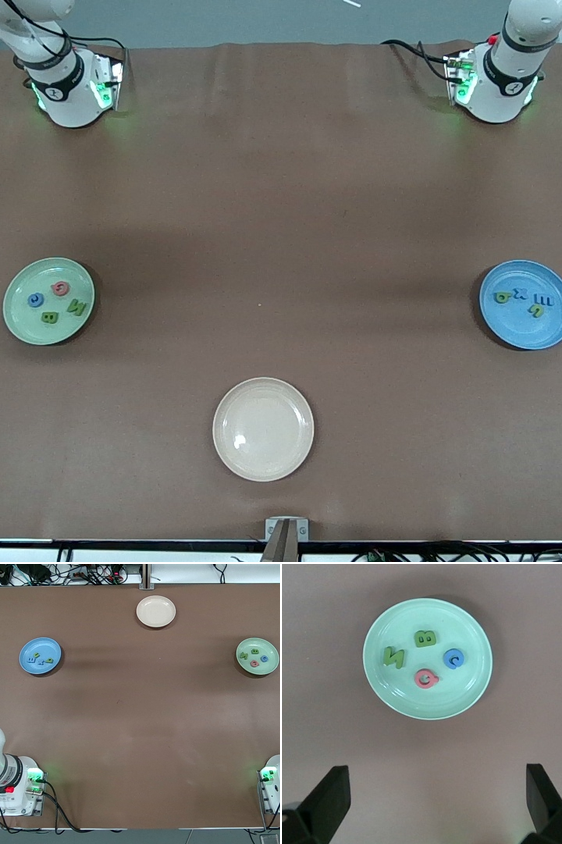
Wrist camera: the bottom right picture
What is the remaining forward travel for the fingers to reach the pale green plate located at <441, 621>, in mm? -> 305 mm forward.
